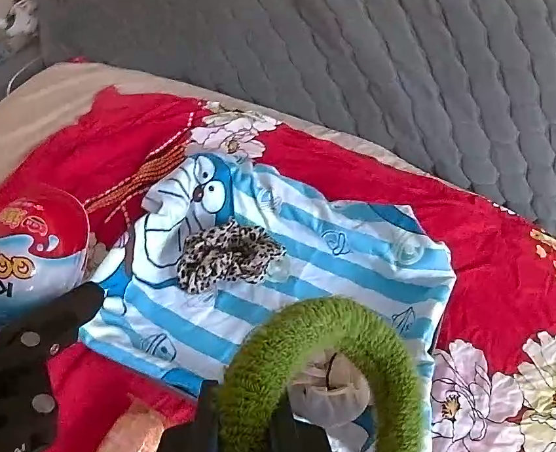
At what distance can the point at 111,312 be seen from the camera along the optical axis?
0.343 metres

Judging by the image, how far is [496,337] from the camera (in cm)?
36.7

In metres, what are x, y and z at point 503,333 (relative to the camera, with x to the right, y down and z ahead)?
(0.239, 0.103, 0.368)

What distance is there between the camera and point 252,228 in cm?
43.0

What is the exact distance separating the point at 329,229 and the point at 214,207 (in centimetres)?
12.5

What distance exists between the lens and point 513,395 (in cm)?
32.2

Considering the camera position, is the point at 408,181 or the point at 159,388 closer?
the point at 159,388

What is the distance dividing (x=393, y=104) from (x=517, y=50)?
21.8 centimetres

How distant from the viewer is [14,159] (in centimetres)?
50.1

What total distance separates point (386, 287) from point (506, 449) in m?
0.202

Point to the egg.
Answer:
(33, 257)

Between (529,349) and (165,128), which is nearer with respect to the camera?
(529,349)

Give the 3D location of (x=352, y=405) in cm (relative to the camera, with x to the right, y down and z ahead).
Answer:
(6.1, 13.8, 29.4)

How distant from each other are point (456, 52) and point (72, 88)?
609mm

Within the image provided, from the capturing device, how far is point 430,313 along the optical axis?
35.4 centimetres

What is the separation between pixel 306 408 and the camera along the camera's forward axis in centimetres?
30.2

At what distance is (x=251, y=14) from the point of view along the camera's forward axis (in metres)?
0.578

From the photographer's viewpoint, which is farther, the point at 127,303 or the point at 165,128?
the point at 165,128

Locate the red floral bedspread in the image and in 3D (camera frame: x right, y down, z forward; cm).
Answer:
[511, 262], at (27.9, 3.3, 42.6)
